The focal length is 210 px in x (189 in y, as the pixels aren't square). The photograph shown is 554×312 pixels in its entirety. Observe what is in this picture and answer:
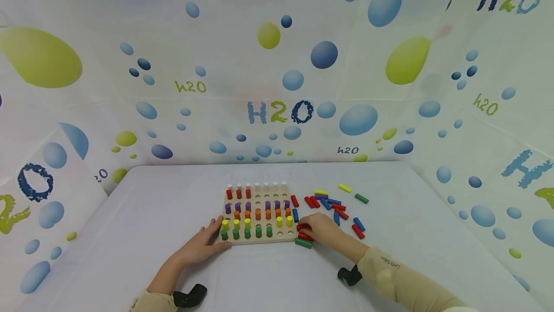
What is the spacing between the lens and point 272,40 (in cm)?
48.9

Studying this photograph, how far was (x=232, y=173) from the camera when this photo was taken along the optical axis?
69.5 cm

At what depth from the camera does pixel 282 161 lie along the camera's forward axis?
0.780 meters

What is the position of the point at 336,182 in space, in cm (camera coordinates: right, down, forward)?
(17.6, 9.9, 68.4)

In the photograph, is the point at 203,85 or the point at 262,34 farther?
the point at 203,85

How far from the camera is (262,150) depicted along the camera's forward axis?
0.737m

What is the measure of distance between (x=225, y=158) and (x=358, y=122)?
482mm

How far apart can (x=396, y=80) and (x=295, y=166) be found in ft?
1.411

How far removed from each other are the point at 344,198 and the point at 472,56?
537 mm

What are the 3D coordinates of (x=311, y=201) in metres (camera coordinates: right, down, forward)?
(0.084, 0.152, 0.612)

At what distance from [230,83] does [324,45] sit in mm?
263

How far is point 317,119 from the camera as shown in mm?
664

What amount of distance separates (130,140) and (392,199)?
84.9 cm

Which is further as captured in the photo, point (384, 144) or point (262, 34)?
point (384, 144)

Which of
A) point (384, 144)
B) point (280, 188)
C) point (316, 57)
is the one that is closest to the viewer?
point (316, 57)

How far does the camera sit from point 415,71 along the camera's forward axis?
1.861 feet

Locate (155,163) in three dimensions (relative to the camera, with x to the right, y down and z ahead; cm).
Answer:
(-43.7, 3.2, 71.3)

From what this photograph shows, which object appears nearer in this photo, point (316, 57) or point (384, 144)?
point (316, 57)

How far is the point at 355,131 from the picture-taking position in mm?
703

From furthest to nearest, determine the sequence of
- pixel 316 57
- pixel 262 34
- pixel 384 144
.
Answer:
1. pixel 384 144
2. pixel 316 57
3. pixel 262 34

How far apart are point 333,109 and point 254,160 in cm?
34.3

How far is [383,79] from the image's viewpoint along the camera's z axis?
58.1 cm

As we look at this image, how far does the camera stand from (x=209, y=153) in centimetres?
72.4
